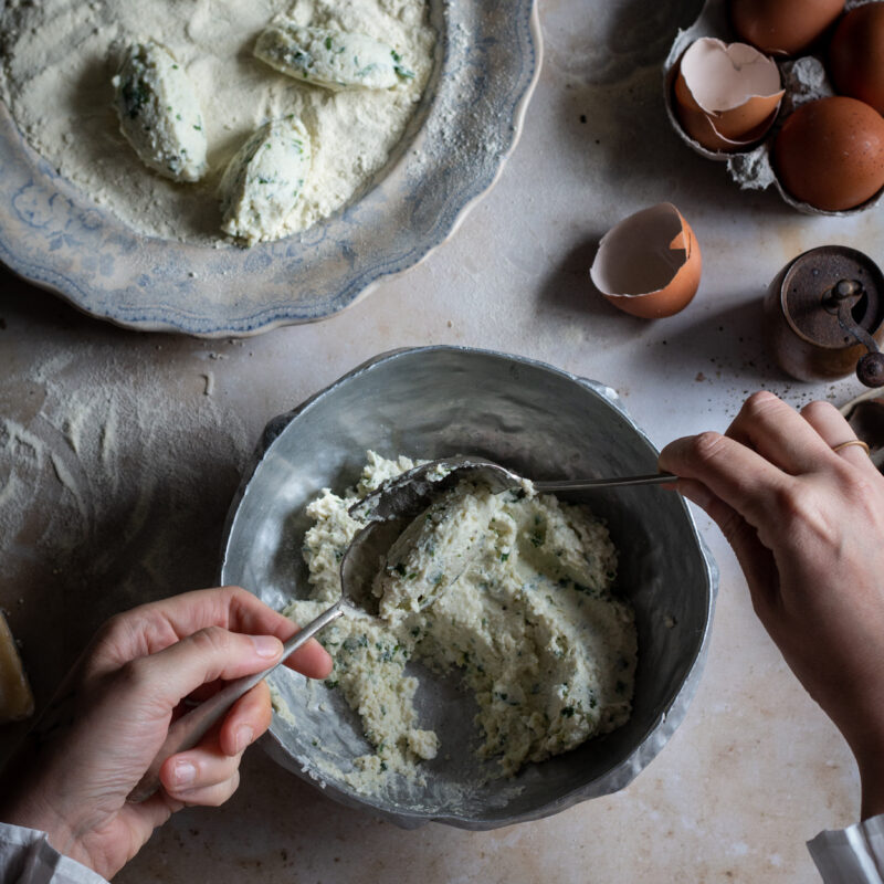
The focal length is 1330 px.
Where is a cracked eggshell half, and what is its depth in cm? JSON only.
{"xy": [649, 263], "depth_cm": 58.5}
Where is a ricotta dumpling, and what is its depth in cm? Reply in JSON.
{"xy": [330, 56], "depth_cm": 55.8}
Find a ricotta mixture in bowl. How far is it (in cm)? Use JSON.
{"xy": [475, 624], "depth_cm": 53.4}
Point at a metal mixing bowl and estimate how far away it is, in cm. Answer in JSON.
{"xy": [533, 446], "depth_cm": 56.1}
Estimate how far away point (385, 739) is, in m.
0.533
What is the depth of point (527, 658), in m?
0.533
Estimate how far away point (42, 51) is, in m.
0.570
